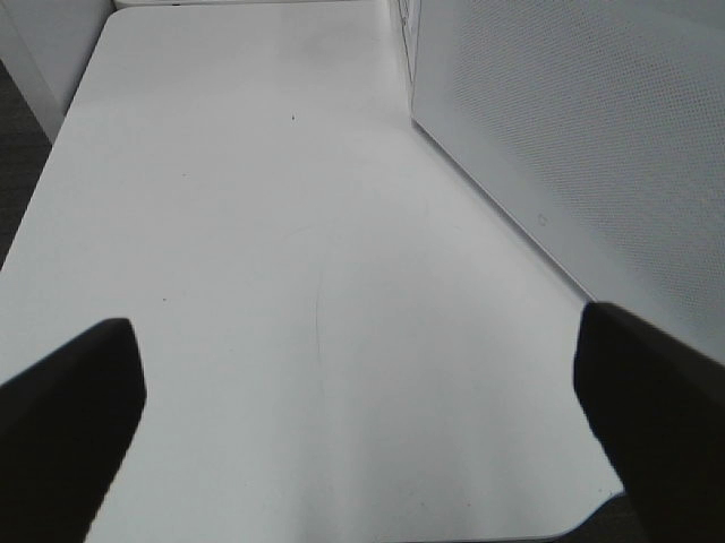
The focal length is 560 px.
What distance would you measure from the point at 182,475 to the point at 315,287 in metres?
0.159

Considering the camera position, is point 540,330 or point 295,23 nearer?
point 540,330

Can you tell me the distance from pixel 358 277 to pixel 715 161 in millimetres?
250

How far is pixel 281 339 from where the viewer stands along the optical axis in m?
0.410

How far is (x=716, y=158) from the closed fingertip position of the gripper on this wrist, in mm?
247

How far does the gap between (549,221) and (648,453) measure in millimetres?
337

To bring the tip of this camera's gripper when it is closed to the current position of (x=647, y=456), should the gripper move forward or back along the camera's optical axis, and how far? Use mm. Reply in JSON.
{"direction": "back", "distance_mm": 22}

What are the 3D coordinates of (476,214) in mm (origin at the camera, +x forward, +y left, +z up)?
(483, -100, 28)

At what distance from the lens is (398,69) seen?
0.618 m

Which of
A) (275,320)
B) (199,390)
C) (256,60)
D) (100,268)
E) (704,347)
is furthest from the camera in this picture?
(256,60)

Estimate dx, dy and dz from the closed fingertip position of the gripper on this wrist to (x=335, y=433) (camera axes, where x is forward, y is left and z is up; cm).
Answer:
(24.4, 1.6, -9.0)

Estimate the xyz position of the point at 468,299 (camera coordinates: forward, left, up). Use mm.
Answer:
(428, -83, -40)

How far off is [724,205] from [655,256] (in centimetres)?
6.1

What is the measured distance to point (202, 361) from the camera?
40.1cm

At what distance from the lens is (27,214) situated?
1.621 ft

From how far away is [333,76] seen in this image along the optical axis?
61.4 cm

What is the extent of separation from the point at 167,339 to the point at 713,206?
1.168 ft

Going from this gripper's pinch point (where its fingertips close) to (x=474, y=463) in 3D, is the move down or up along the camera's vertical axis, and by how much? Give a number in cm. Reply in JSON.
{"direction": "down", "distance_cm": 10.4}

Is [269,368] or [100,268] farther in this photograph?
[100,268]

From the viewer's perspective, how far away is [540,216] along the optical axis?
1.398ft

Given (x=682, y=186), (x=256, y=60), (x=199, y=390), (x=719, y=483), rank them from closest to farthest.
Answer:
(x=719, y=483) → (x=682, y=186) → (x=199, y=390) → (x=256, y=60)

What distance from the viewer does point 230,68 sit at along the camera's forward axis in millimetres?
628

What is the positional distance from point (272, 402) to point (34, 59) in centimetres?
41.6

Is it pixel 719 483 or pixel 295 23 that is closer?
pixel 719 483

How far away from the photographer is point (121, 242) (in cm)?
47.2

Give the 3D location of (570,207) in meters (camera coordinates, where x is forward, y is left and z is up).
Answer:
(0.390, -0.146, 0.027)

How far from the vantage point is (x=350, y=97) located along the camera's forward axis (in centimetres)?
58.8
